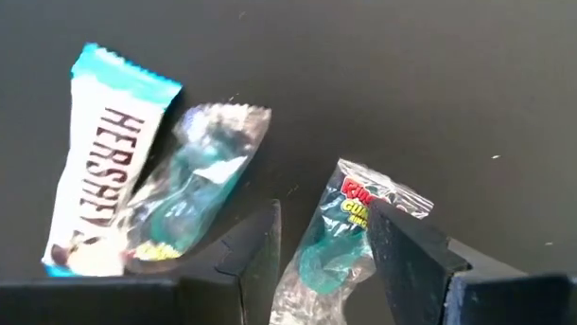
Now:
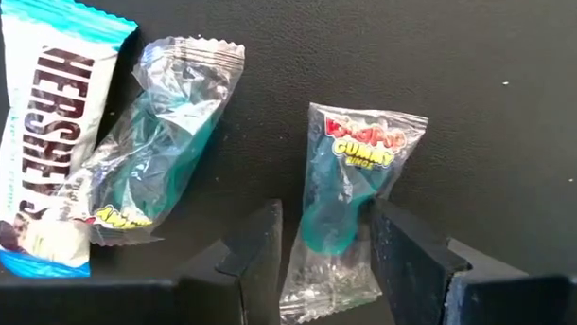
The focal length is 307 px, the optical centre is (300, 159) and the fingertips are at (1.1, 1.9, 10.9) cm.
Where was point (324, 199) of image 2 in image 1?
[327, 242]
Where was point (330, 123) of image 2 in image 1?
[347, 184]
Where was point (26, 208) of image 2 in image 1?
[76, 237]
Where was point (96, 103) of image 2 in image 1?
[142, 153]
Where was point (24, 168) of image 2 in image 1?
[80, 204]
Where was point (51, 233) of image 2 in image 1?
[95, 257]
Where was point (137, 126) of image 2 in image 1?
[174, 174]
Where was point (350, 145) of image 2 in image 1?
[356, 206]
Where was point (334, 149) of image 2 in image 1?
[342, 205]
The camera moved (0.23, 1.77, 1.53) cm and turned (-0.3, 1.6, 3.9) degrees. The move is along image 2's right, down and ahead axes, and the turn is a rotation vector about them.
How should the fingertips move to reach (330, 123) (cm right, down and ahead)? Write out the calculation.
Same point in image 1: (347, 184)
Lens distortion: small
With the camera's turn undone = (347, 184) rotated by (0.3, -1.6, -3.9) degrees = (340, 179)
Parallax in y = 179 − 123 = 56 px
Pixels from centre = 179 − 159 = 20 px
Depth = (focal length × move down − pixels from centre × move ahead) / parallax = (307 × 1.77 − 20 × 1.53) / 56 = (543.39 − 30.6) / 56 = 512.79 / 56 = 9.2 cm
Right of the camera = (x − centre x) × depth / focal length = (330 − 300) × 9.2 / 307 = 0.9 cm
Down from the camera = (y − centre y) × depth / focal length = (123 − 159) × 9.2 / 307 = -1.1 cm
Offset = (right, down, depth) − fingertips = (0.9, -1.1, 9.2) − (1.1, 1.9, 10.9) = (-0.2, -3.0, -1.7) cm
Would the fingertips close on that exact spot? no
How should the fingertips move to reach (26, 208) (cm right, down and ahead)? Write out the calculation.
Same point in image 1: (76, 237)
Lens distortion: small
With the camera's turn undone = (76, 237) rotated by (0.3, -1.6, -3.9) degrees = (69, 253)
Parallax in y = 253 − 208 = 45 px
Pixels from centre = 253 − 159 = 94 px
Depth = (focal length × move down − pixels from centre × move ahead) / parallax = (307 × 1.77 − 94 × 1.53) / 45 = (543.39 − 143.82) / 45 = 399.57 / 45 = 8.9 cm
Right of the camera ≈ -8.1 cm
Down from the camera ≈ 1.5 cm
Offset = (right, down, depth) − fingertips = (-8.1, 1.5, 8.9) − (1.1, 1.9, 10.9) = (-9.2, -0.4, -2.0) cm
Would the fingertips close on that exact spot? no
